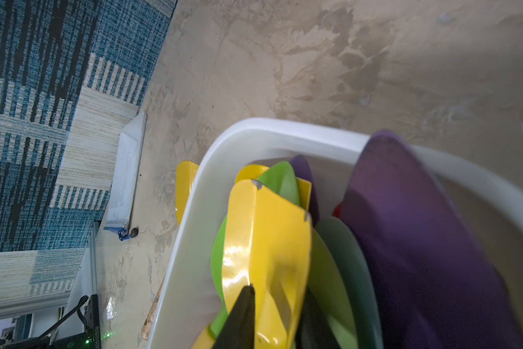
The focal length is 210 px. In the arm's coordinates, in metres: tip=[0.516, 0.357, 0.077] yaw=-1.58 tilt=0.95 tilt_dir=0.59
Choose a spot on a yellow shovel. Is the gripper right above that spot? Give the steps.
Yellow shovel: pixel (270, 228)
Where the gripper would land: (274, 299)
Gap right in the picture ≈ -0.001 m
Gap up in the picture ≈ 0.029 m
Picture right, in the arm's axes = (cos(yaw), sin(yaw)) = (cos(-1.58), sin(-1.58)) = (-0.009, -1.000)
Picture up, in the arm's axes = (-sin(yaw), cos(yaw)) = (1.000, -0.009)
Move = gap right × picture right + gap up × picture up = -0.001 × (-0.009, -1.000) + 0.029 × (1.000, -0.009) = (0.029, 0.001) m
Goal = tip + move = (0.516, 0.357) + (0.029, 0.001) = (0.545, 0.358) m
Distance to move = √(0.029² + 0.001²) = 0.029 m
Lined up (within 0.02 m)? 0.029 ≥ 0.02, so no
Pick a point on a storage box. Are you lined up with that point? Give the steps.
Storage box: pixel (270, 129)
Where the gripper would land: (274, 299)
Gap right in the picture ≈ 0.006 m
Gap up in the picture ≈ 0.071 m
Picture right, in the arm's axes = (cos(yaw), sin(yaw)) = (cos(-1.58), sin(-1.58)) = (-0.009, -1.000)
Picture up, in the arm's axes = (-sin(yaw), cos(yaw)) = (1.000, -0.009)
Move = gap right × picture right + gap up × picture up = 0.006 × (-0.009, -1.000) + 0.071 × (1.000, -0.009) = (0.071, -0.007) m
Goal = tip + move = (0.516, 0.357) + (0.071, -0.007) = (0.587, 0.350) m
Distance to move = √(0.071² + (-0.007)²) = 0.071 m
Lined up (within 0.02 m)? 0.071 ≥ 0.02, so no
